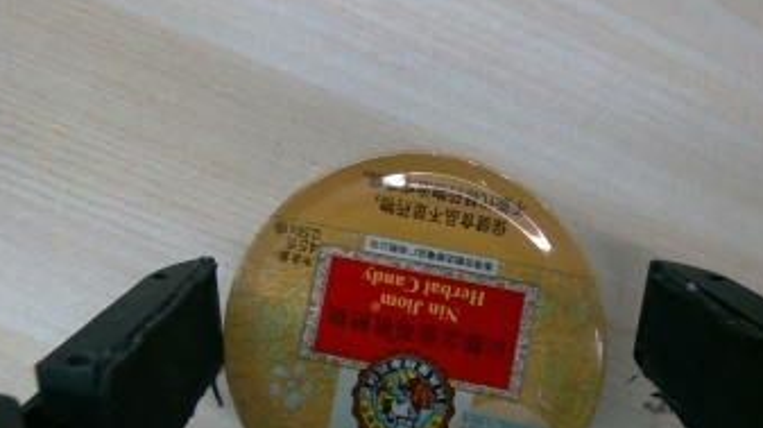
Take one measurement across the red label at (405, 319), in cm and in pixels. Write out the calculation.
Physical span ≈ 3.4 cm
Edges: (325, 303), (516, 341)
Apparent span = sqrt((516 - 325)^2 + (341 - 303)^2) = 195 px
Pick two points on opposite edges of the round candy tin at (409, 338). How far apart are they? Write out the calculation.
Physical span ≈ 6.6 cm
Edges: (227, 338), (601, 338)
Apparent span = 601 - 227 = 374 px
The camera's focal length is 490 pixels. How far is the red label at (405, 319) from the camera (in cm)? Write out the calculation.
Depth = focal length * physical span / apparent span = 490 * 3.4 / 195 = 8.5 cm
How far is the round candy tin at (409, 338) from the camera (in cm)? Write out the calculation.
Depth = focal length * physical span / apparent span = 490 * 6.6 / 374 = 8.6 cm
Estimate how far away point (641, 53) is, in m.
0.117
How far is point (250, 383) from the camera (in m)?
0.086
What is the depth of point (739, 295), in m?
0.076
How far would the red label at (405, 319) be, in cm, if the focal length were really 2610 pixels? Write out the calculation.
Depth = focal length * physical span / apparent span = 2610 * 3.4 / 195 = 45.5 cm
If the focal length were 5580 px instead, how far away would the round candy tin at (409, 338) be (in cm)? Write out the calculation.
Depth = focal length * physical span / apparent span = 5580 * 6.6 / 374 = 98.5 cm
